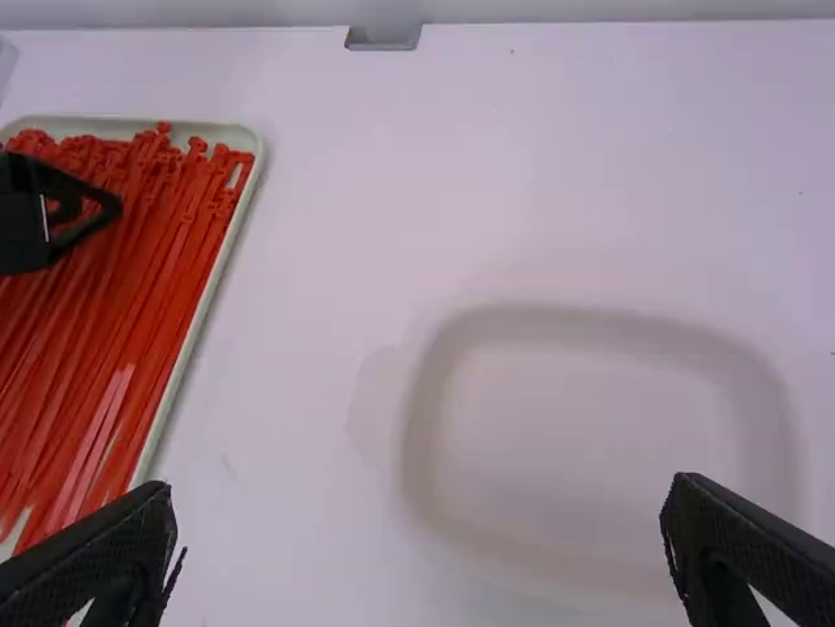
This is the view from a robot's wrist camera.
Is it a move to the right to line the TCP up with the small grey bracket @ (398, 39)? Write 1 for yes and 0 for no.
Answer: 0
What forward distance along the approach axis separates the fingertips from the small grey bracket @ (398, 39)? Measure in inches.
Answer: 16.6 in
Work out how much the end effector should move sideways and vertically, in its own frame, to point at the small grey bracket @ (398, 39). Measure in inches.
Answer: 0.8 in left; 3.8 in up
